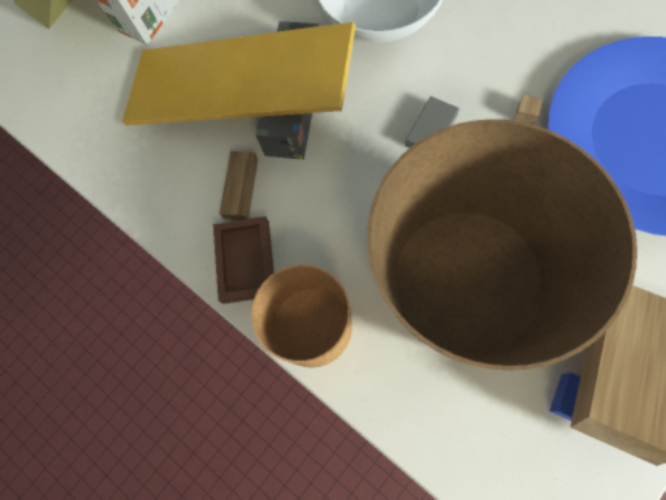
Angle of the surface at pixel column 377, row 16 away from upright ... 90°
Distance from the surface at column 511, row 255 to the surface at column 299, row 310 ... 21 centimeters
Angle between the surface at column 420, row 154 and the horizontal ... 82°
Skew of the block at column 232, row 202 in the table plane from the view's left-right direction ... 84°
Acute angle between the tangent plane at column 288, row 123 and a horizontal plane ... 0°
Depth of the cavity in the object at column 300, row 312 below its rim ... 7 centimeters
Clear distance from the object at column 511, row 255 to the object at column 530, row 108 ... 10 centimeters
